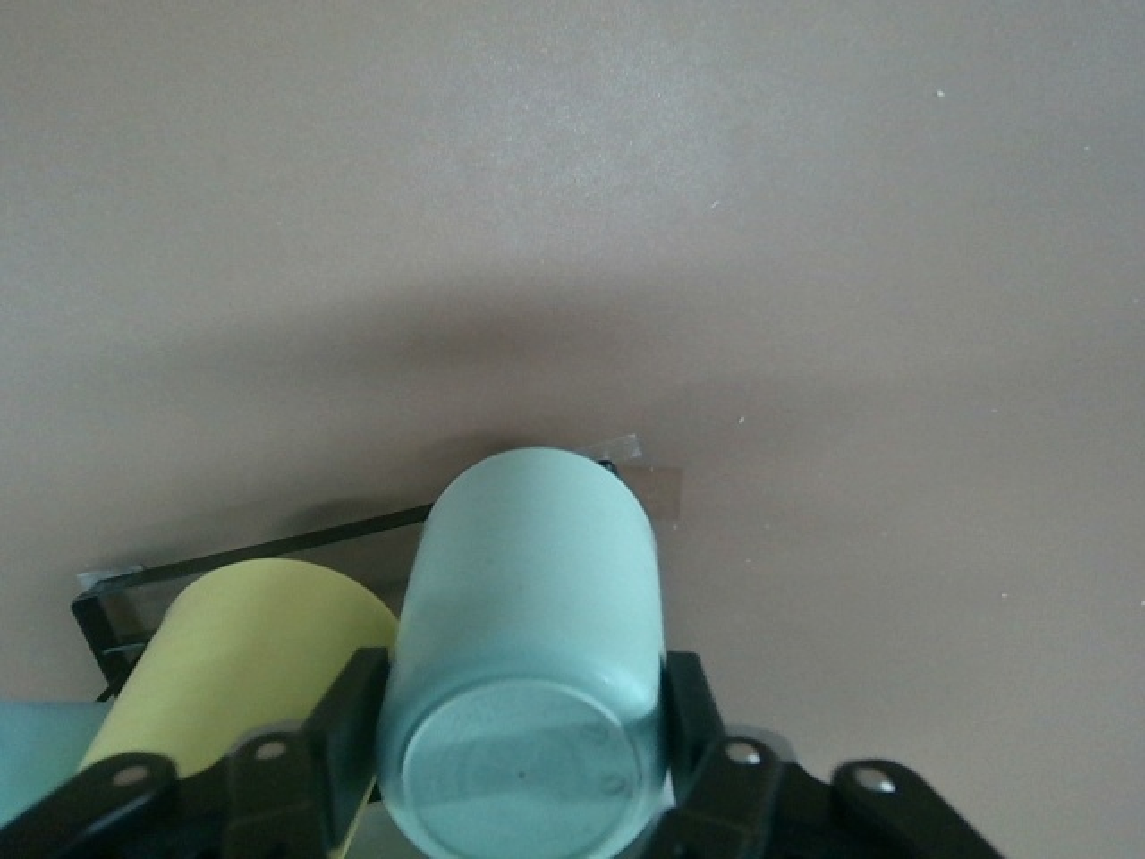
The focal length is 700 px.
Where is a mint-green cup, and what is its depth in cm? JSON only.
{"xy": [528, 646], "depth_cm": 12.5}
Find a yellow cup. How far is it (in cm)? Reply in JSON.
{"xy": [249, 664], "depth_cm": 17.4}
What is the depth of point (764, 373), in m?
0.272
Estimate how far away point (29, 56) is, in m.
0.227
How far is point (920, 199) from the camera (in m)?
0.256
